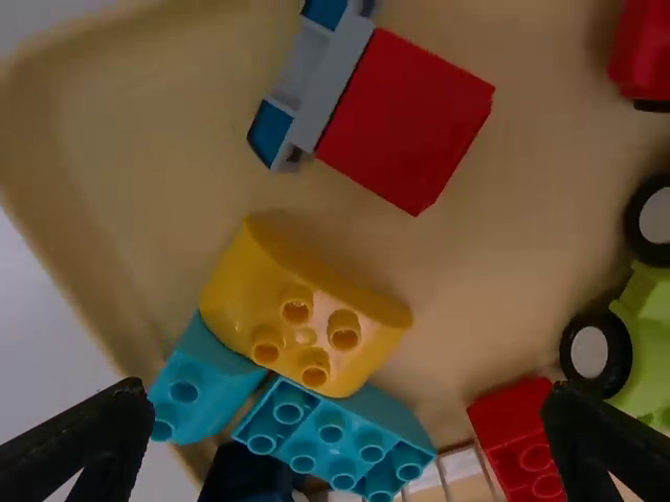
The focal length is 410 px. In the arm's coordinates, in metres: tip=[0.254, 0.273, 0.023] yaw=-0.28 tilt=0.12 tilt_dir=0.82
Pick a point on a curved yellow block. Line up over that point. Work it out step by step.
Curved yellow block: pixel (298, 320)
Spot straight below the gripper: (340, 338)
Gap right in the image ≈ -0.012 m
Gap up in the image ≈ 0.006 m
Image right, in the arm's axes = (cos(yaw), sin(yaw)) = (cos(-0.28), sin(-0.28)) = (0.961, -0.276)
Image up, in the arm's axes = (-sin(yaw), cos(yaw)) = (0.276, 0.961)
Move = gap right × image right + gap up × image up = -0.012 × (0.961, -0.276) + 0.006 × (0.276, 0.961) = (-0.010, 0.009) m
Target = tip + move = (0.254, 0.273) + (-0.010, 0.009) = (0.244, 0.282) m
Distance to move = √((-0.010)² + 0.009²) = 0.013 m
Lined up to begin with (within 0.02 m)? 0.013 < 0.02, so yes
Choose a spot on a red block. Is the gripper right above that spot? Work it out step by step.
Red block: pixel (406, 120)
Spot straight below the gripper: (340, 338)
Gap right in the image ≈ 0.016 m
Gap up in the image ≈ 0.062 m
Image right, in the arm's axes = (cos(yaw), sin(yaw)) = (cos(-0.28), sin(-0.28)) = (0.961, -0.276)
Image up, in the arm's axes = (-sin(yaw), cos(yaw)) = (0.276, 0.961)
Move = gap right × image right + gap up × image up = 0.016 × (0.961, -0.276) + 0.062 × (0.276, 0.961) = (0.032, 0.055) m
Target = tip + move = (0.254, 0.273) + (0.032, 0.055) = (0.286, 0.328) m
Distance to move = √(0.032² + 0.055²) = 0.064 m
Lined up (within 0.02 m)? 0.064 ≥ 0.02, so no
